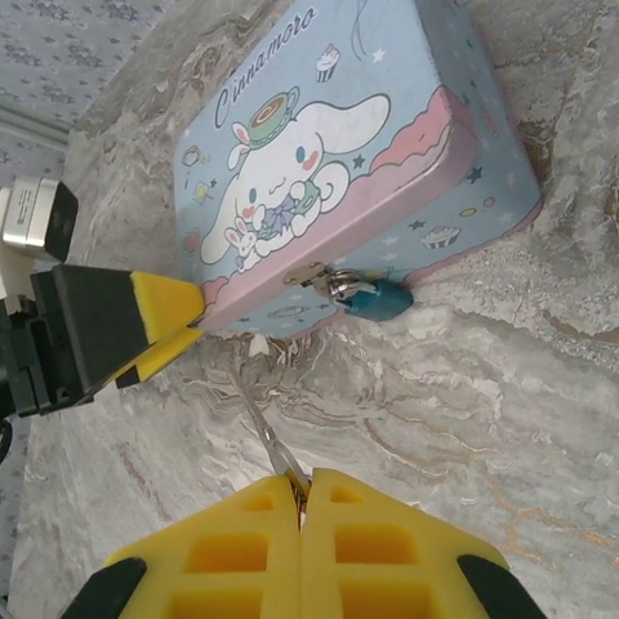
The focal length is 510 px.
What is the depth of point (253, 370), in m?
0.342
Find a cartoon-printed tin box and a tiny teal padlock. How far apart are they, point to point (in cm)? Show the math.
Cartoon-printed tin box: pixel (360, 147), depth ~ 18.0 cm
Tiny teal padlock: pixel (379, 299), depth ~ 23.2 cm
Difference in the image plane ~ 5.6 cm
Depth difference = 23.2 - 18.0 = 5.2 cm
Distance = sqrt(difference in the image plane**2 + depth difference**2) = sqrt(5.6**2 + 5.2**2) = 7.6 cm
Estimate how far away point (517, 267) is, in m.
0.214
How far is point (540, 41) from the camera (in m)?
0.223
